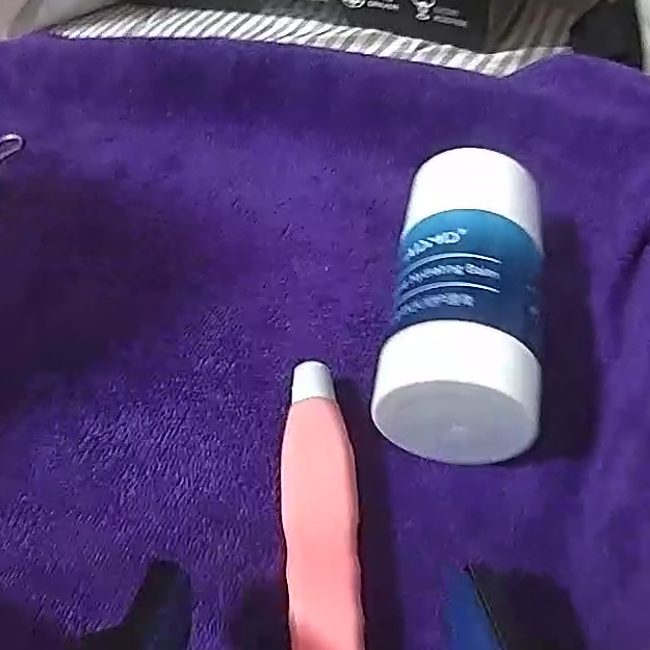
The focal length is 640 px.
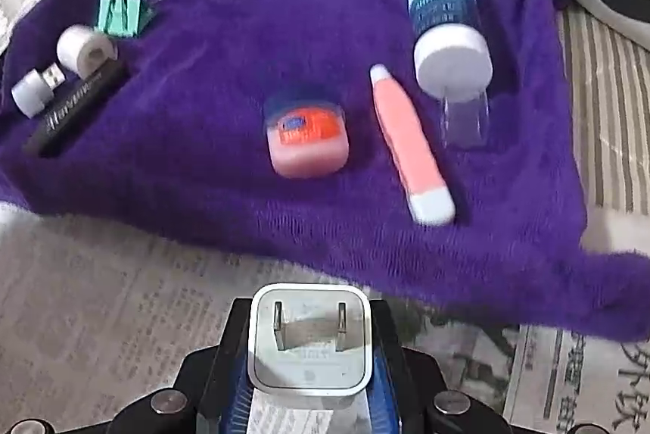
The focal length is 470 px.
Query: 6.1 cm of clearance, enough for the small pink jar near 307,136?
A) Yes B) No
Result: A)
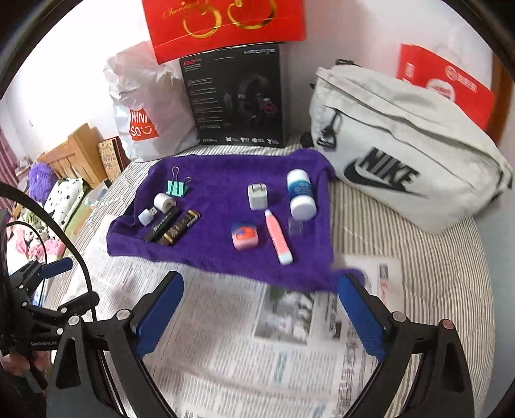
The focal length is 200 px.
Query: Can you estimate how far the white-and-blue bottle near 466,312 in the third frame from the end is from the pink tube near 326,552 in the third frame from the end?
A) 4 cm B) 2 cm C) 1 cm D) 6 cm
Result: D)
